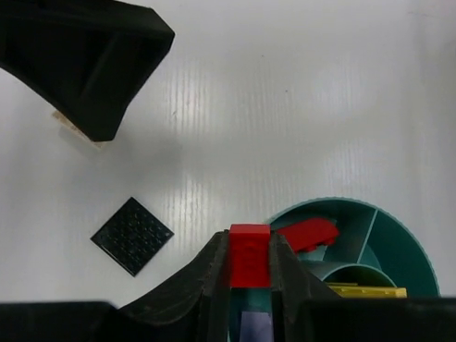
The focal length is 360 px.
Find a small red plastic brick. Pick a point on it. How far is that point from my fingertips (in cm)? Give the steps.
Where the fingertips would meet: pixel (250, 243), depth: about 14.9 cm
Small red plastic brick: pixel (248, 238), depth: about 13.9 cm
Forward = object depth - fingertip depth = 13.9 - 14.9 = -1.0 cm
Right of the fingertips: about 0.0 cm
Down from the fingertips: about -0.3 cm
Distance = sqrt(forward^2 + right^2 + down^2) = sqrt((-1.0)^2 + 0.0^2 + (-0.3)^2) = 1.0 cm
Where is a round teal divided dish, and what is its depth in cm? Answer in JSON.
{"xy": [379, 258], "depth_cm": 30.6}
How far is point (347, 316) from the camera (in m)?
0.033
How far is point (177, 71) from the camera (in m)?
0.331
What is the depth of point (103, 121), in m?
0.183
